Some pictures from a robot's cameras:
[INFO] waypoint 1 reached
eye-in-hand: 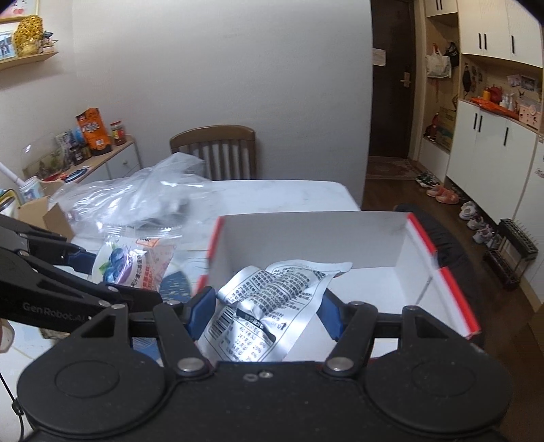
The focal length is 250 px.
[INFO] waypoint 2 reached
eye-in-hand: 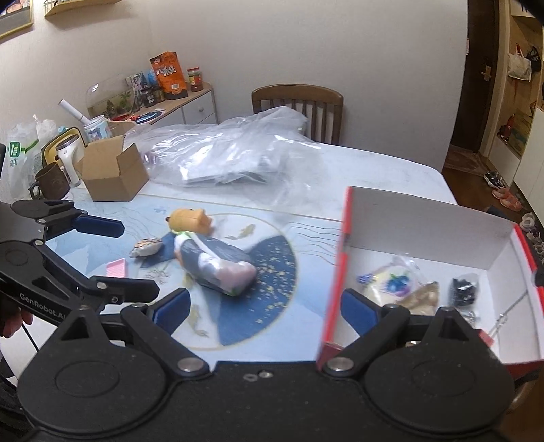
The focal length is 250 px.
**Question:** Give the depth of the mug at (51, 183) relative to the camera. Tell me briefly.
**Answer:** Looks like 52.5 cm.

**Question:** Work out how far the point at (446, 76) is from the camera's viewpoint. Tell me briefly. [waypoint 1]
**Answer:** Its depth is about 180.9 cm.

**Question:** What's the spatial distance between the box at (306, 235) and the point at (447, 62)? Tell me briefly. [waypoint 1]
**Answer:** About 293.0 cm apart.

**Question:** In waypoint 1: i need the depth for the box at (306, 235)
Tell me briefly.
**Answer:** I'd estimate 36.1 cm.

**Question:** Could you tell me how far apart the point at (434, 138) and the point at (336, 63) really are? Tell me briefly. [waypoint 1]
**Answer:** My estimate is 190.9 cm.

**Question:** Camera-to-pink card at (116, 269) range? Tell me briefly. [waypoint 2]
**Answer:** Around 36.7 cm.

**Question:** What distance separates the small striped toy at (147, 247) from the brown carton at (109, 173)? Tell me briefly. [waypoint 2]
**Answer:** roughly 24.8 cm

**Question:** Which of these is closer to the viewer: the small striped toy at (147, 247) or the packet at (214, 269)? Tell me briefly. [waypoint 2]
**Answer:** The packet, I think.

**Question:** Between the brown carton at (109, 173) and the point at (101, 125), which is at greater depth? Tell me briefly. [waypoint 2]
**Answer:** Farther: the point at (101, 125)

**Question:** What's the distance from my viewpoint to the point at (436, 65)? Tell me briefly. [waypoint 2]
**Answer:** I'd estimate 76.8 cm.

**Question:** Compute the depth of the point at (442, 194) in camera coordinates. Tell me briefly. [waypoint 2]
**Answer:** Roughly 45.9 cm from the viewpoint.

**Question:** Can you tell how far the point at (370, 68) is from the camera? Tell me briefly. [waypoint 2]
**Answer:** The camera is 91.5 cm from the point at (370, 68).

